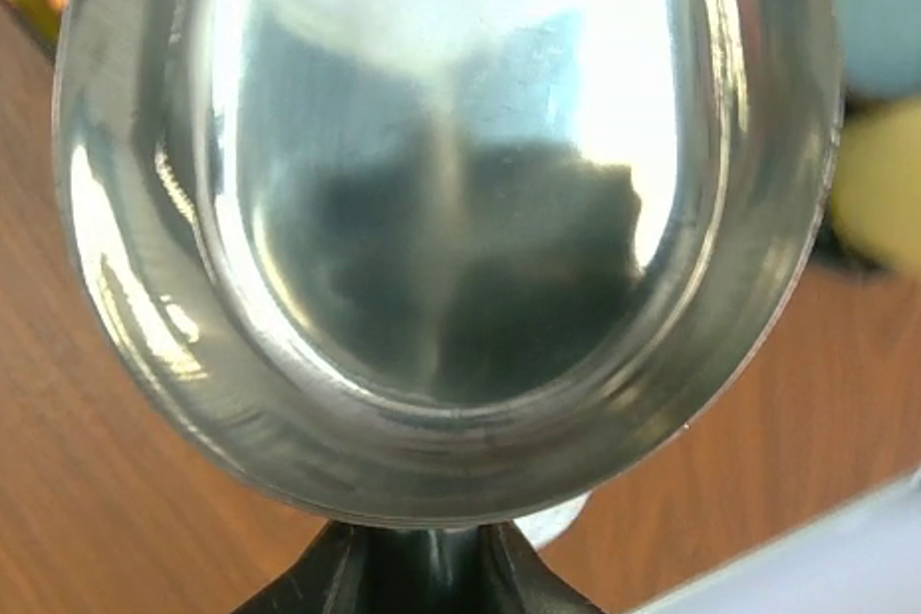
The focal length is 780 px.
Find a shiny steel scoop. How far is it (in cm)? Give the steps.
Position in the image: (439, 215)
Endpoints: (68, 231), (810, 231)
Size in the image = 810 - 68 = 742 px
Real size: about 10.9 cm
Depth = focal length * real size / size in the image = 780 * 10.9 / 742 = 11.5 cm
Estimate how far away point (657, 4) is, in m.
0.12
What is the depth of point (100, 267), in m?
0.11
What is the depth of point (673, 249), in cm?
12.0
